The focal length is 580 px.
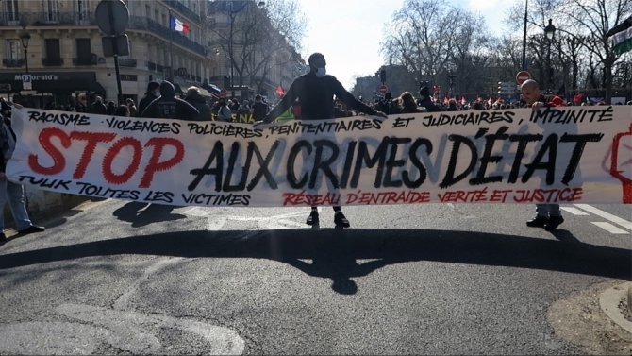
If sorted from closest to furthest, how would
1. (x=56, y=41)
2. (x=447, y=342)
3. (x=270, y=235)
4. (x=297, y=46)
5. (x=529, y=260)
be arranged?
1. (x=447, y=342)
2. (x=529, y=260)
3. (x=270, y=235)
4. (x=56, y=41)
5. (x=297, y=46)

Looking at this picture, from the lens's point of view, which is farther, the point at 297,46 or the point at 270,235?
the point at 297,46

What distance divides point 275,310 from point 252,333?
465 millimetres

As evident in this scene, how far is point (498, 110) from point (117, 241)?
4.73m

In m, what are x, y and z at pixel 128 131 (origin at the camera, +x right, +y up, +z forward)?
(-2.33, 0.58, 7.23)

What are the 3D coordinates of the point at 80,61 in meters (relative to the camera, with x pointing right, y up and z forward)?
(-19.10, 9.42, 47.09)

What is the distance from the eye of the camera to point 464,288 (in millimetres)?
4805

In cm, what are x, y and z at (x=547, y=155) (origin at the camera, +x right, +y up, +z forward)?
(269, 26, 674)

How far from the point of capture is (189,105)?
30.6 ft

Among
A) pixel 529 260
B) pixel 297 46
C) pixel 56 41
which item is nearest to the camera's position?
pixel 529 260

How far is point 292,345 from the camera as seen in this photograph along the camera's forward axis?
3.69 metres

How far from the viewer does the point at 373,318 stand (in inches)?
163

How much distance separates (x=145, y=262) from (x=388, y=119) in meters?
3.26

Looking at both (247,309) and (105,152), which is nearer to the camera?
(247,309)

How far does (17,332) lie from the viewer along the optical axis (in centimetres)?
395

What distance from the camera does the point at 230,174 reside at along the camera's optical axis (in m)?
7.13

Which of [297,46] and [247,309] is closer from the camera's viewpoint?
[247,309]

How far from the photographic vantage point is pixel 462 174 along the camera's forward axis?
686 cm

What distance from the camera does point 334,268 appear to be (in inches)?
212

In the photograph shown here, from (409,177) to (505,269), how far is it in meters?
1.91

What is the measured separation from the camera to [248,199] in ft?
23.3

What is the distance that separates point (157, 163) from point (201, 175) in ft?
1.87

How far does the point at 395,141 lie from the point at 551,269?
2.43 metres
